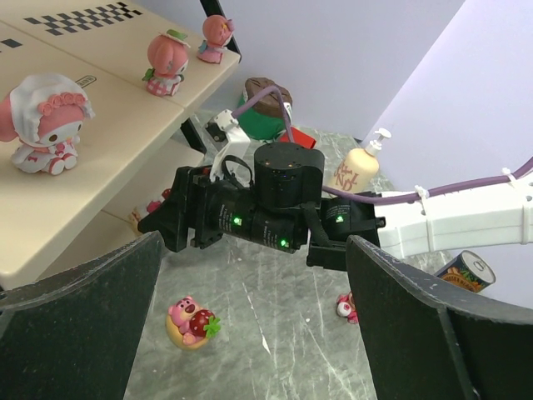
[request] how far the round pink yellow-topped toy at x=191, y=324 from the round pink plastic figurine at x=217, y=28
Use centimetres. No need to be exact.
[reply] around 37 cm
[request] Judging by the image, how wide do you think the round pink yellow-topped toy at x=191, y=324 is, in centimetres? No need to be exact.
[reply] around 6 cm
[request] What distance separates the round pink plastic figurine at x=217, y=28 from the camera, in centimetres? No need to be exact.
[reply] around 42 cm
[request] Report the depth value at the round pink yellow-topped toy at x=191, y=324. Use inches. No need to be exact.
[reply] around 15 in
